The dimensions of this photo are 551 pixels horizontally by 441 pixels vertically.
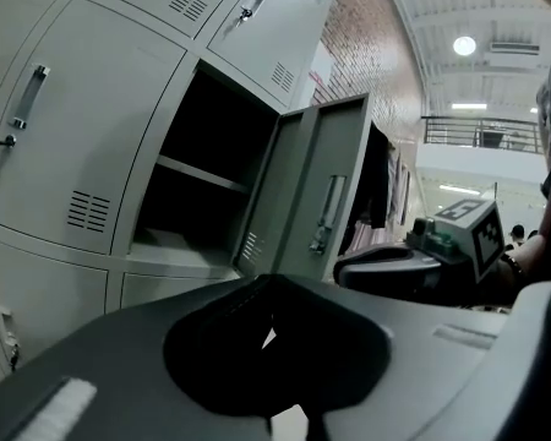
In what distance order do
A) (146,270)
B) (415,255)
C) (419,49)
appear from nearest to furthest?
(415,255) < (146,270) < (419,49)

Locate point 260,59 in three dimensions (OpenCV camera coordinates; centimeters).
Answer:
(-4.0, -39.1, 34.9)

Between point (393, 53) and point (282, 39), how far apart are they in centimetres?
336.3

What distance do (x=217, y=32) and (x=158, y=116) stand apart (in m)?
0.234

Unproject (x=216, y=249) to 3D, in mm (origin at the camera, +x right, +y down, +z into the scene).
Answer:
(-171, 85, 526)

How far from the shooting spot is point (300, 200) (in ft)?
1.215

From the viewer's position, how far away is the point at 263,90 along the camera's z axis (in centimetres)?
38.3

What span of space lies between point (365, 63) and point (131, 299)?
2.606 m

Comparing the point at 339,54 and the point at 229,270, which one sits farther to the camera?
the point at 339,54

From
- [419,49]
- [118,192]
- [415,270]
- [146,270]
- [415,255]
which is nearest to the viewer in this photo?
[415,270]

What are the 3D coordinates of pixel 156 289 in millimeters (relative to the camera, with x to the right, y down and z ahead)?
(-245, 150, 344)

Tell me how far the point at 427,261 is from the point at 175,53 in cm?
49.4

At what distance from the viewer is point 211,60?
283mm

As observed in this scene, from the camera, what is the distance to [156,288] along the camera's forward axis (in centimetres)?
34.5

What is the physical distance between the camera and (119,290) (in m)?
0.293

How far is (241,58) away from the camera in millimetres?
320

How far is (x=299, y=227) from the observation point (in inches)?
14.35

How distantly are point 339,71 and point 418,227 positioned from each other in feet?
5.659

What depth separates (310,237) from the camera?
0.344 metres

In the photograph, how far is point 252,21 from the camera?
0.981 ft

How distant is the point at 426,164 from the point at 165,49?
17.208ft

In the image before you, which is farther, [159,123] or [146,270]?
[146,270]
